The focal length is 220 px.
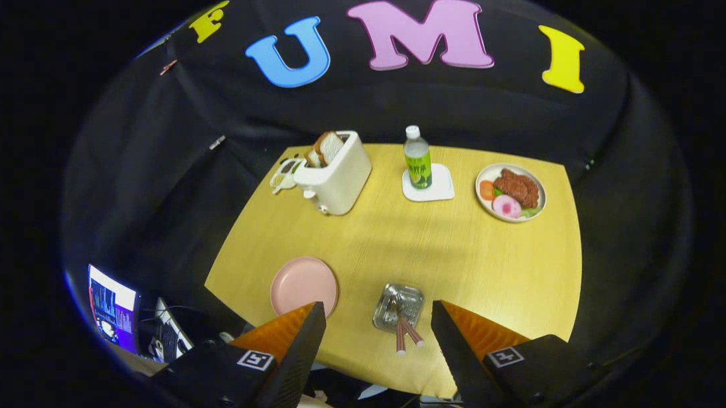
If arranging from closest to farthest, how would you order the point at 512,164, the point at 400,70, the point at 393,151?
the point at 400,70, the point at 512,164, the point at 393,151

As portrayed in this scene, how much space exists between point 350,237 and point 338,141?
0.305 meters

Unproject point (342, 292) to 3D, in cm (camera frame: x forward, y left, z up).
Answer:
(46.7, 5.1, -23.4)

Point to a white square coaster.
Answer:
(437,188)

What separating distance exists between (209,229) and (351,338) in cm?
103.2

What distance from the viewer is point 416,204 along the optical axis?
571mm

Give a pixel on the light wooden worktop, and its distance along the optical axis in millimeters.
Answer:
[467, 269], 412 millimeters

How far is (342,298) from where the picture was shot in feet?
1.497

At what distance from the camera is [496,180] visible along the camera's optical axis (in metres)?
0.495

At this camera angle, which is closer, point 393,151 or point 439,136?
point 439,136

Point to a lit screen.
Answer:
(112, 307)

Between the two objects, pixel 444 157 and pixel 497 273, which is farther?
pixel 444 157

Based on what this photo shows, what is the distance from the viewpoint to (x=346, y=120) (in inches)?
29.75

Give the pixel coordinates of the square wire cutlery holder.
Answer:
(398, 306)

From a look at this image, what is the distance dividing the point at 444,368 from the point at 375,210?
48.2 cm

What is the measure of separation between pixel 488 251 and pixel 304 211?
54.7 cm

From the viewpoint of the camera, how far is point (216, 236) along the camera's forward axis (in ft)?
3.350

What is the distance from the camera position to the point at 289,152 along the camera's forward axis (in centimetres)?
99.7

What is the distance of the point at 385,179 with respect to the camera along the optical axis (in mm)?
669

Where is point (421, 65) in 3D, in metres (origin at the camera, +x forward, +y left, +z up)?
(0.466, -0.145, 0.444)

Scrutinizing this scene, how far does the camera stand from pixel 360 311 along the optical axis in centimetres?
42.3
